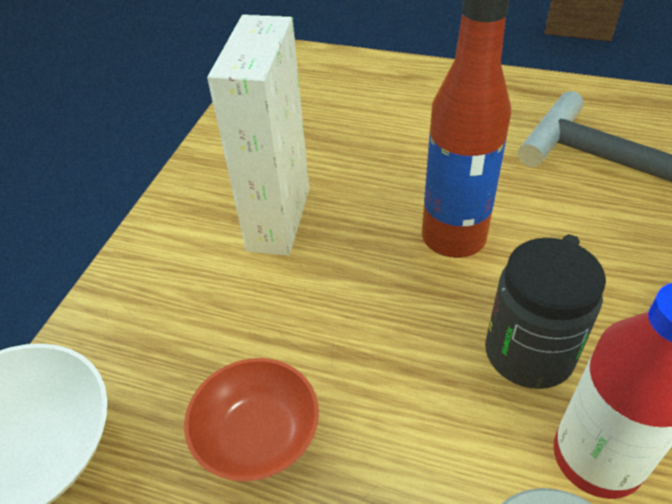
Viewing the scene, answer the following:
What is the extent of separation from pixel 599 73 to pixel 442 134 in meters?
1.823

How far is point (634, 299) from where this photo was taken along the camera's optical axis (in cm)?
51.9

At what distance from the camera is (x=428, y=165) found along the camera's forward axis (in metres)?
0.513

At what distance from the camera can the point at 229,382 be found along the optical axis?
464 millimetres

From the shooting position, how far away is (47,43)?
2333mm

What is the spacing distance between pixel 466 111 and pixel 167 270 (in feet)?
0.964

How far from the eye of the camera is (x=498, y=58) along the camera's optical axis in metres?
0.436

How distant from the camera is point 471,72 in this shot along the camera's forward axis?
439 mm

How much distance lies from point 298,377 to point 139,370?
133 millimetres

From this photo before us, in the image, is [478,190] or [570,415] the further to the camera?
[478,190]

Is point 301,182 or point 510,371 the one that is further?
point 301,182

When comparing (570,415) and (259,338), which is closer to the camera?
(570,415)

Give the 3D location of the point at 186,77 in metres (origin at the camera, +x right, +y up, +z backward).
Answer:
(-0.507, 0.592, -2.134)

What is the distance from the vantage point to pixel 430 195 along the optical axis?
0.526 m

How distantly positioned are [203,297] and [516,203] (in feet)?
1.004

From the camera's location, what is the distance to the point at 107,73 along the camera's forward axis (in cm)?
217.3

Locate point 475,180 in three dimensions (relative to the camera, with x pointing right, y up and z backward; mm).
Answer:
(109, 56, -492)

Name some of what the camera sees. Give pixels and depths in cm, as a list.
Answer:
- bowl (4, 430): 45.9 cm
- bottle (639, 392): 32.7 cm
- hammer (646, 160): 60.6 cm
